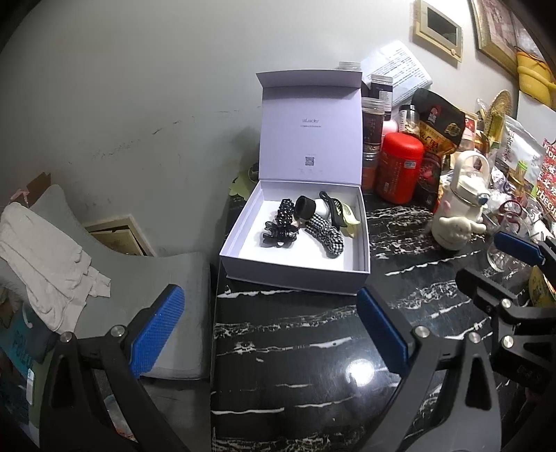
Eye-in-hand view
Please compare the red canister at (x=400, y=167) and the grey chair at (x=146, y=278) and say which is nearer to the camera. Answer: The red canister.
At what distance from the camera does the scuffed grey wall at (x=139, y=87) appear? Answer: Approximately 42.9 centimetres.
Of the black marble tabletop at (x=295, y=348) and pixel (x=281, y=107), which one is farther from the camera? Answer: Pixel (x=281, y=107).
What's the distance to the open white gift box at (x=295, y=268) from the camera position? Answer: Approximately 28.6 centimetres.
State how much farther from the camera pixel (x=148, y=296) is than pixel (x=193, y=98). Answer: Approximately 15.8 centimetres.
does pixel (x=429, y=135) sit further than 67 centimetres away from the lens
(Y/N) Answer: N.
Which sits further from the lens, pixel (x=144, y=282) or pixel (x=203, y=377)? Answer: Pixel (x=144, y=282).
